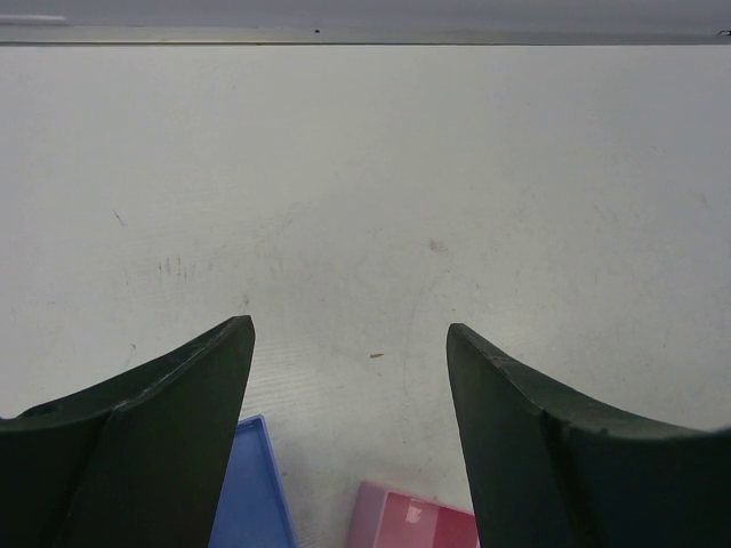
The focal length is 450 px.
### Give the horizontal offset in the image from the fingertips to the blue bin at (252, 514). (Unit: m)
left 0.079 m

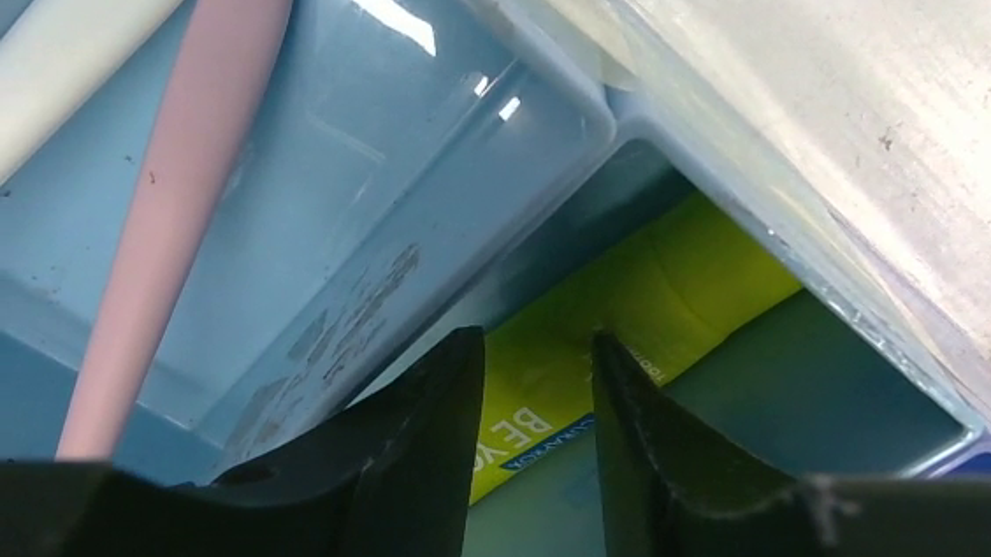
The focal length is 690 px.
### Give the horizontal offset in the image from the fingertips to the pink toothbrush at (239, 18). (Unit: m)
left 0.054 m

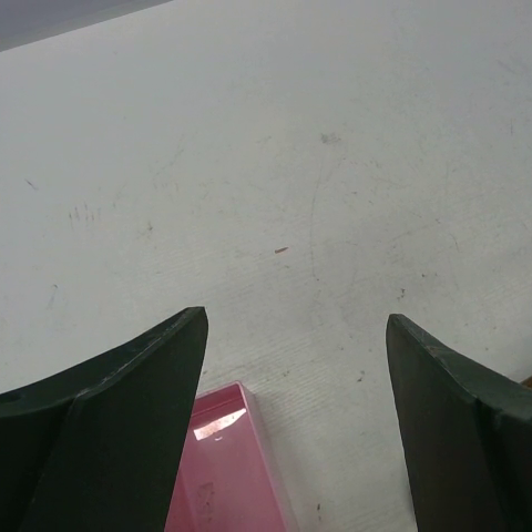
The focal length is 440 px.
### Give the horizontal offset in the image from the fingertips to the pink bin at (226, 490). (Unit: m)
left 0.056 m

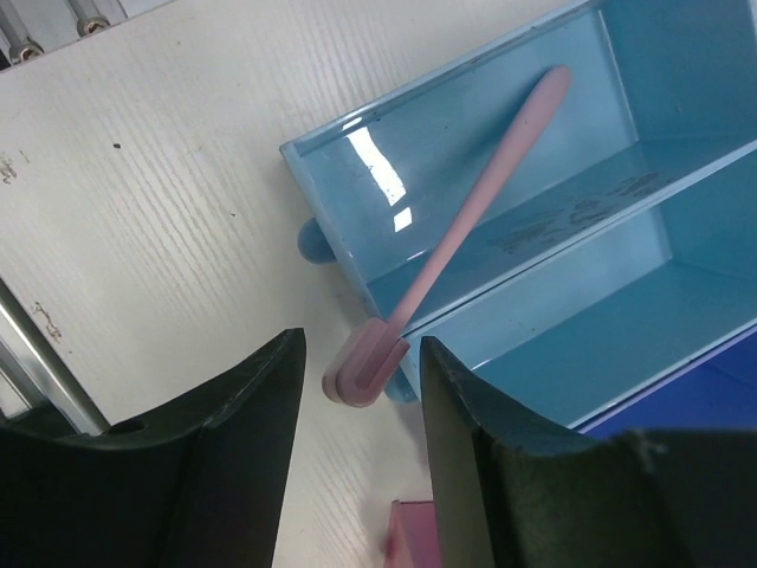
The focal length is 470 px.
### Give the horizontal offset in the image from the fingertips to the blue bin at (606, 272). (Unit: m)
right 0.129 m

